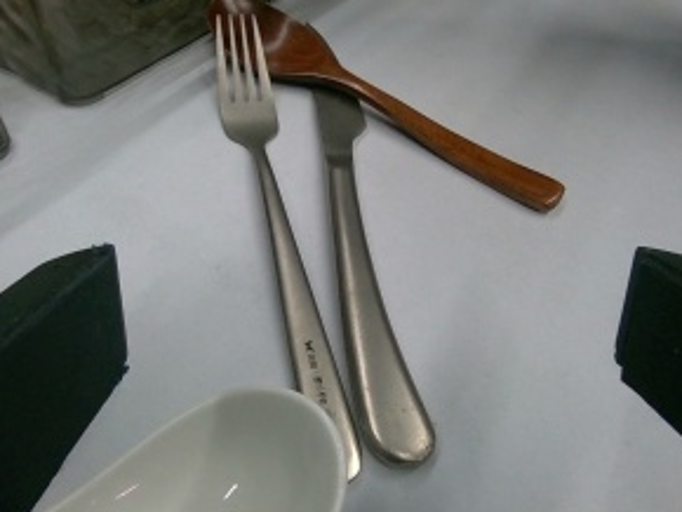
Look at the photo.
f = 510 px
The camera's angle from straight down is 39°.
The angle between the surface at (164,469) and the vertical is 33°.
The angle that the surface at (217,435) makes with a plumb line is 49°.
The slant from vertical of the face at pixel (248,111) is 78°.
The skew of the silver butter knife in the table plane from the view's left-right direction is 84°.
